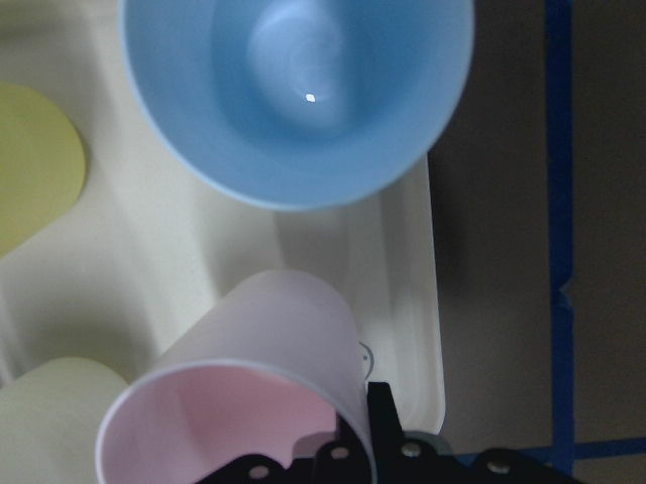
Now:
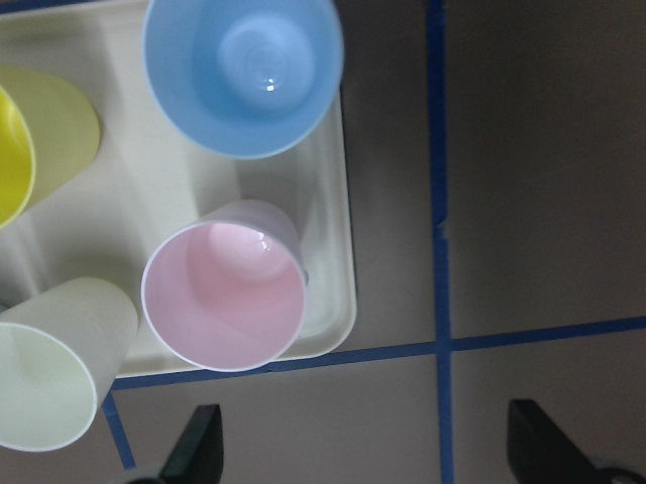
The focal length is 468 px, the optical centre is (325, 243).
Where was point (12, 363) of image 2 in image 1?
out of view
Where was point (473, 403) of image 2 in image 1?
out of view
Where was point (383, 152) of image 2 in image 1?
[481, 185]
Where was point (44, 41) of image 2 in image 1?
[11, 40]
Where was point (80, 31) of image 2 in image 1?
[58, 24]
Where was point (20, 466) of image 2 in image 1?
out of view
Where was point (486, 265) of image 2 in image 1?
[627, 343]
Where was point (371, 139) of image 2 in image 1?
[466, 166]
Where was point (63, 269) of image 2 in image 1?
[41, 346]
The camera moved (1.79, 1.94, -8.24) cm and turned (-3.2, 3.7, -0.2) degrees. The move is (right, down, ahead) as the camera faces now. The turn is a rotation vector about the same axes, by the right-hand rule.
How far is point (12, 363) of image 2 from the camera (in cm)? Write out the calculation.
In image 1: out of view, so can't triangulate
Depth by eye ≈ 23.2 cm
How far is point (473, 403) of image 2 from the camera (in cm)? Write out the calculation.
In image 1: out of view, so can't triangulate
Depth by eye ≈ 34.0 cm
